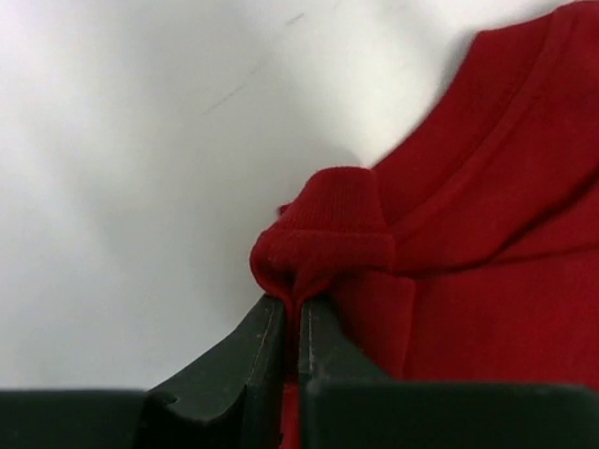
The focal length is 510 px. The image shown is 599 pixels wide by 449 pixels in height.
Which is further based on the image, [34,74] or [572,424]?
[34,74]

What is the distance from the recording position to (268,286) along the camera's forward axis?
0.486 ft

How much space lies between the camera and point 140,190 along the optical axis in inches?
6.27

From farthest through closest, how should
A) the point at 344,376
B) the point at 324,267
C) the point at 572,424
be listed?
the point at 324,267 > the point at 344,376 > the point at 572,424

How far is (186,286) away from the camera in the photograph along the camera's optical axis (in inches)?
6.27

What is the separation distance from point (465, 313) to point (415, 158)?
0.051 m

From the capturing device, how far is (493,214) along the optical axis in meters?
0.159

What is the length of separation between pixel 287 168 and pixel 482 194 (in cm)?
6.2

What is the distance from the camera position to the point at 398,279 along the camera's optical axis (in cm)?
15.7

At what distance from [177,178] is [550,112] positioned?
0.119 meters

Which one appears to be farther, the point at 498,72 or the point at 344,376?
the point at 498,72

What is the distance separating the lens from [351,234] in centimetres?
15.3

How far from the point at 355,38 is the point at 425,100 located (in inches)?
1.13

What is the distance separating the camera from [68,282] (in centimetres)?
16.0

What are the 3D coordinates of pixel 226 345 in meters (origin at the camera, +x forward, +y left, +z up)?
(0.102, 0.015, -0.024)

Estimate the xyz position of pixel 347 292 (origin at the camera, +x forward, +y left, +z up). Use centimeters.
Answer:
(15.1, -1.4, -2.0)

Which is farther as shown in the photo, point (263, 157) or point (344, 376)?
point (263, 157)

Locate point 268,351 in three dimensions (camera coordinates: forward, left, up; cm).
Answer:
(10.5, 0.7, -2.6)

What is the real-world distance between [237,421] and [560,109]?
0.472ft

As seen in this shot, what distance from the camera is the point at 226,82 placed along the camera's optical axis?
15.8cm

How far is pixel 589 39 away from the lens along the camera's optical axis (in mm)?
161

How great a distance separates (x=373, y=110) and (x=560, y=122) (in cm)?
6.1

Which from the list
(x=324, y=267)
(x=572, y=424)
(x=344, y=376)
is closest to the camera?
(x=572, y=424)
